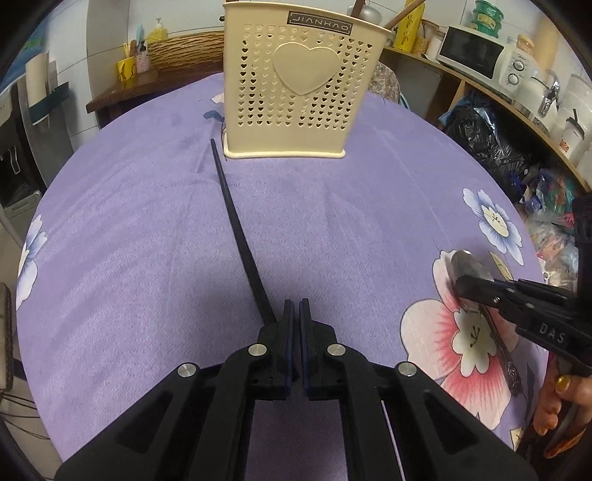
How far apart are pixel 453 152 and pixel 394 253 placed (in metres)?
0.352

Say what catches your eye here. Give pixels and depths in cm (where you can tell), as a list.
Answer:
- microwave [472, 56]
- floral cloth [148, 222]: 14.7 cm

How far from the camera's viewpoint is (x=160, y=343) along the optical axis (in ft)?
0.337

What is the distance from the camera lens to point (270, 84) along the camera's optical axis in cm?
15.4

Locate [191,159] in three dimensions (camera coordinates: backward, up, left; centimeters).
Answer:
(-19.8, 8.9, 10.5)

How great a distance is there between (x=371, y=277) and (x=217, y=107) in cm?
31.7

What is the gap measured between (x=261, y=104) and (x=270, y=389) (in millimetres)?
205

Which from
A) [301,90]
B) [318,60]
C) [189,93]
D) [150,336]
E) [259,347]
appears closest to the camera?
[259,347]

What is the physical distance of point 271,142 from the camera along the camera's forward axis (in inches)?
8.12

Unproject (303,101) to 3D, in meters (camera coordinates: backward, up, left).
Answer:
(-0.173, 0.131, -0.006)

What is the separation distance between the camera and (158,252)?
0.443 feet

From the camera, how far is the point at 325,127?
20.2 cm

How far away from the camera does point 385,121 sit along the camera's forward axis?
1.139 feet

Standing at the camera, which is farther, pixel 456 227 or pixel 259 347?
pixel 456 227

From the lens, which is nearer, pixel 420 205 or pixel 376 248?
pixel 376 248

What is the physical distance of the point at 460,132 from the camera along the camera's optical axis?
0.539 metres

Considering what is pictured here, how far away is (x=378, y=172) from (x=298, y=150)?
0.093 m

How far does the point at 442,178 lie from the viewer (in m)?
0.266
